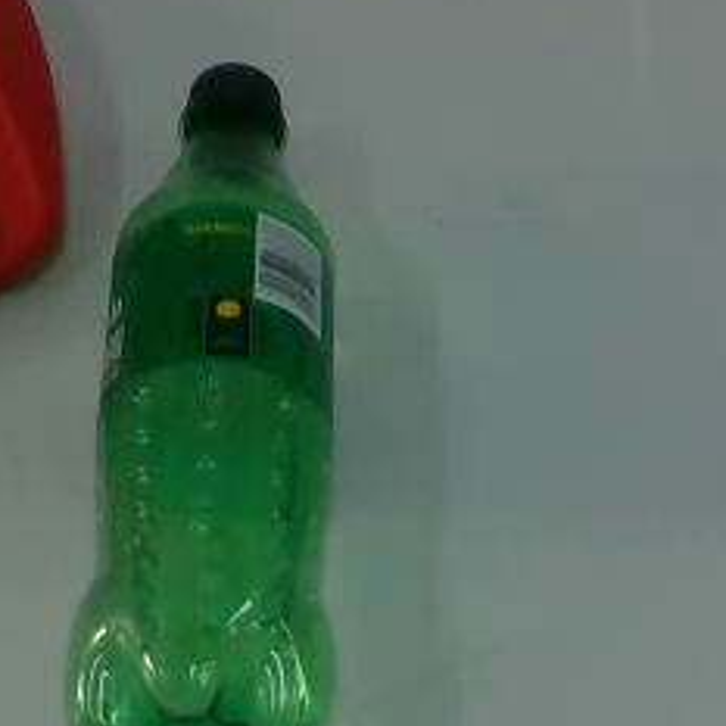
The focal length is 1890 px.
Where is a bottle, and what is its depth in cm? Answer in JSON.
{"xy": [200, 637], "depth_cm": 42.6}
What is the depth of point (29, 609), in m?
0.495
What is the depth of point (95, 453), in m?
0.531
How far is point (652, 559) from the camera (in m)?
0.503
